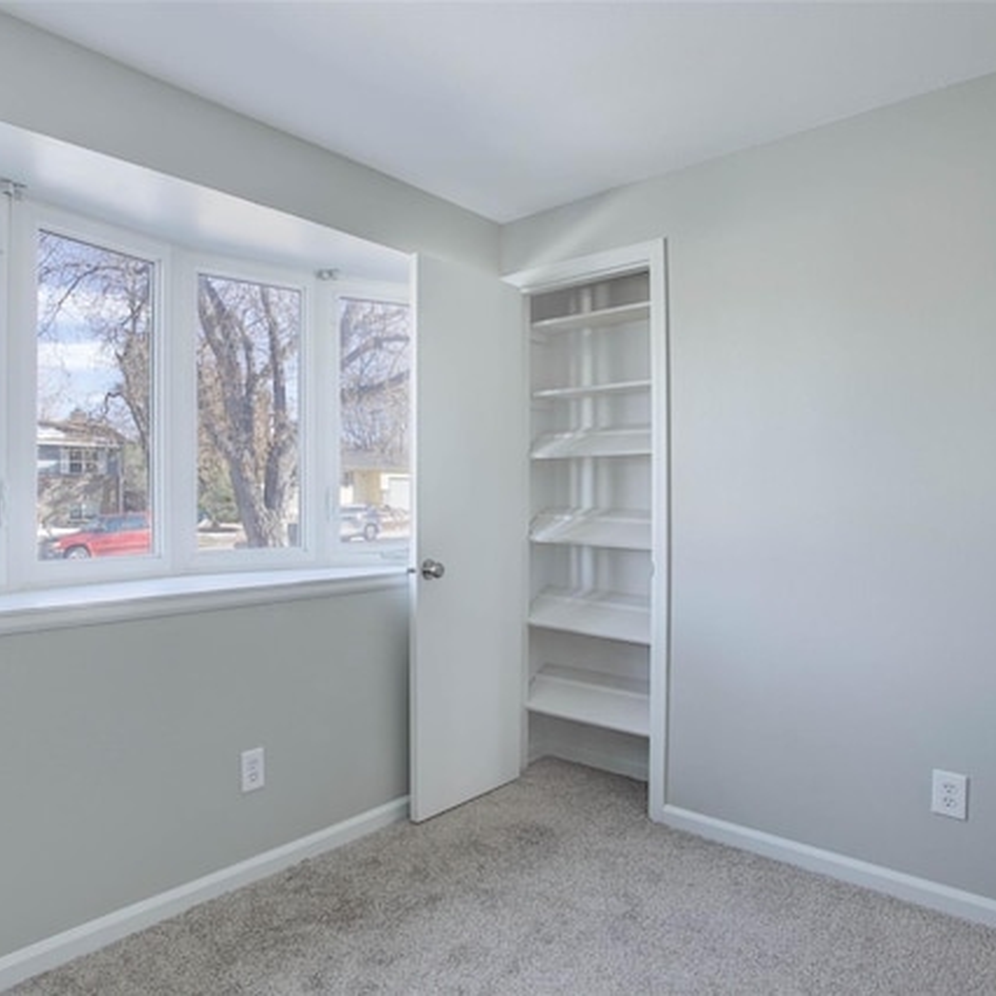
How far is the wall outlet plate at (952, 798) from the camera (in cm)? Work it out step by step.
Endpoints: (949, 771), (949, 818)
Real span: about 13.0 cm
Span in the image = 818 - 771 = 47 px
Focal length: about 740 px
Distance = focal length * real span / span in the image = 740 * 13.0 / 47 = 204.7 cm
